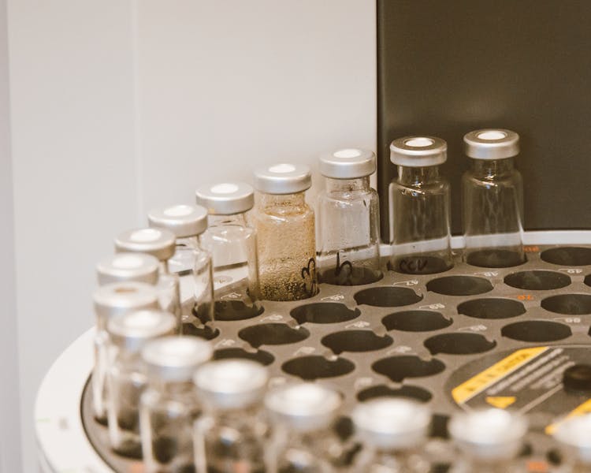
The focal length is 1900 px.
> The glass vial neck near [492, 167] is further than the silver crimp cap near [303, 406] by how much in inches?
Estimated 7.2 inches.
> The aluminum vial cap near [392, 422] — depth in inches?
20.1 inches, roughly.
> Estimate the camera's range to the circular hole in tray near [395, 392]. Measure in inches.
Roughly 23.4 inches from the viewpoint.
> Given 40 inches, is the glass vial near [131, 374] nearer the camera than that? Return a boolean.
true
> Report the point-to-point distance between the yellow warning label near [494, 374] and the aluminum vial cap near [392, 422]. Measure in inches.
Approximately 4.2 inches.
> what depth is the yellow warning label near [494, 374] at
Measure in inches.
About 24.1 inches from the camera.
